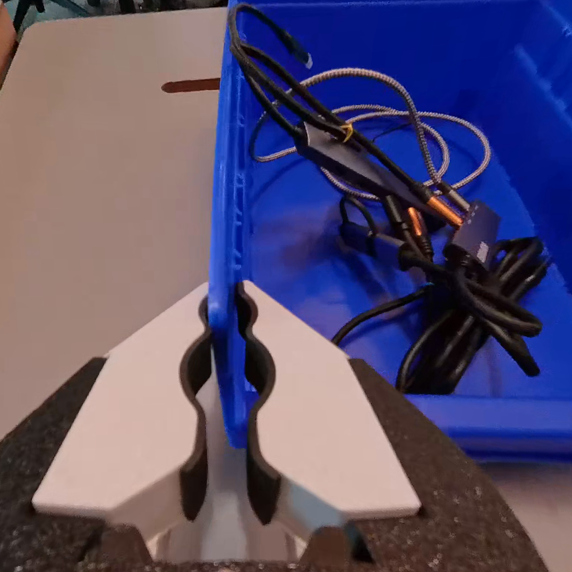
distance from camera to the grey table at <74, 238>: 25.2 cm
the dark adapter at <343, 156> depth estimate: 20.7 cm
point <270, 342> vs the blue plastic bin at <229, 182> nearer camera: point <270, 342>
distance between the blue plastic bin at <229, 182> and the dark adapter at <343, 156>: 7.5 cm
